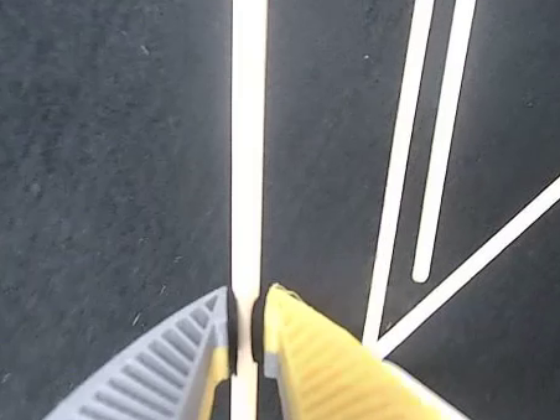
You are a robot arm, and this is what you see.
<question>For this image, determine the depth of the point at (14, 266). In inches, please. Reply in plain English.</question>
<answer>The estimated depth of the point at (14, 266) from the camera is 7.7 in.</answer>
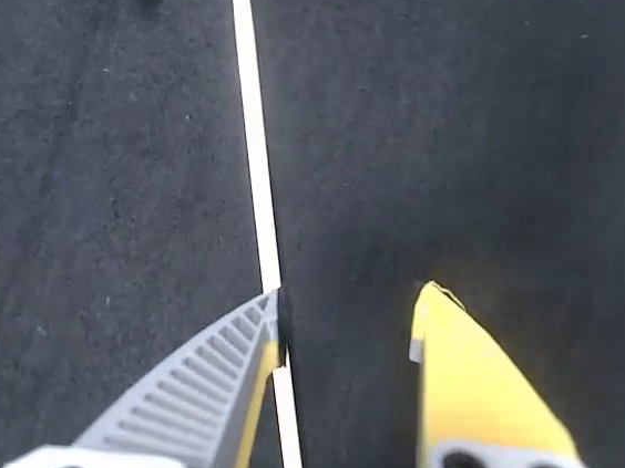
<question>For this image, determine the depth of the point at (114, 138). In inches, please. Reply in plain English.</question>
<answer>The estimated depth of the point at (114, 138) from the camera is 6.0 in.</answer>
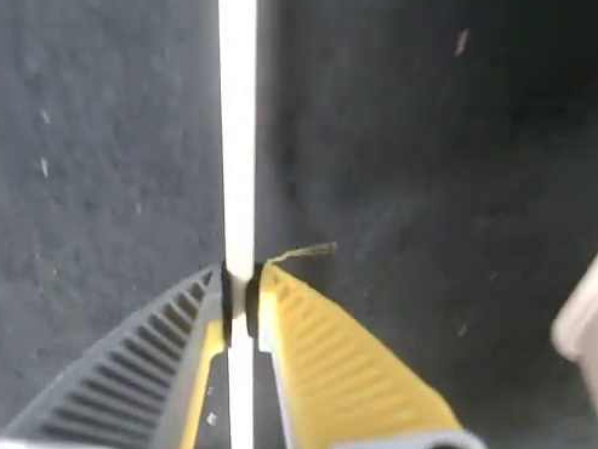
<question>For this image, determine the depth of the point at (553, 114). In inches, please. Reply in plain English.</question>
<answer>The estimated depth of the point at (553, 114) from the camera is 4.7 in.</answer>
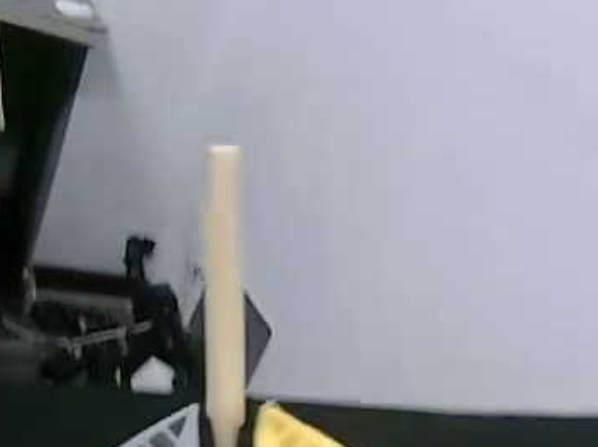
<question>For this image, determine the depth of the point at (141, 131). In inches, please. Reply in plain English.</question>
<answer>The estimated depth of the point at (141, 131) from the camera is 60.4 in.</answer>
